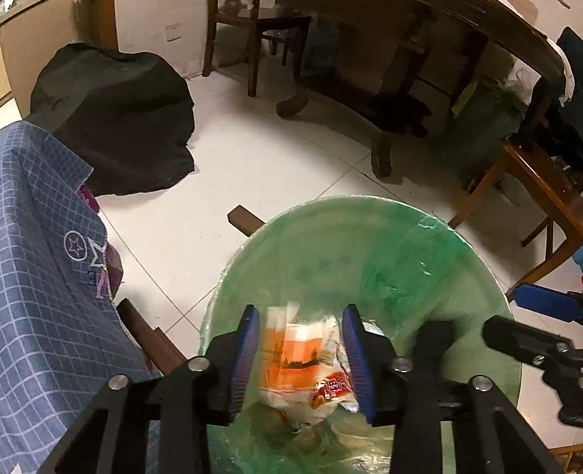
- the green bag seen at (414, 259) depth: 245 mm
- range offset the black cover seen at (118, 115) behind the spot at (303, 244): 537 mm
- depth at the red wrapper seen at (330, 387): 222 mm
- deeper of the spot at (326, 386) and the spot at (209, 102): the spot at (209, 102)
- the spot at (207, 78) z distance from camera: 1351 mm
- closer to camera (the spot at (302, 148) vs the spot at (176, 321)): the spot at (176, 321)
- measured depth of the spot at (302, 72): 1432 mm
- measured distance the spot at (207, 78) to the red wrapper seen at (330, 387): 1629 mm
